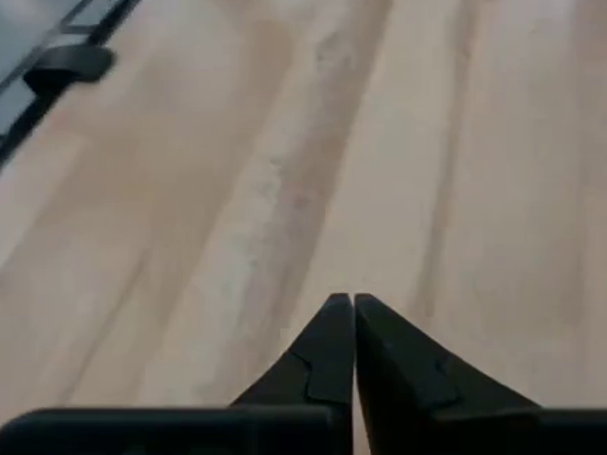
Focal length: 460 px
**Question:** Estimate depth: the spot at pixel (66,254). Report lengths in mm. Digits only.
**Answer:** 189

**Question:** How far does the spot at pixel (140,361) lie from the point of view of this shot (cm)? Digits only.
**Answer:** 15.5

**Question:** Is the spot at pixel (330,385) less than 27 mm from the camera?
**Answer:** no

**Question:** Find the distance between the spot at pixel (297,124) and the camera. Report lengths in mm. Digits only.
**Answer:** 207

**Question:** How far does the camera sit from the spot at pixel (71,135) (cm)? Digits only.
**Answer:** 23.4

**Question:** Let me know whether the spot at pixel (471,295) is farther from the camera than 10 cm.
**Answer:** yes

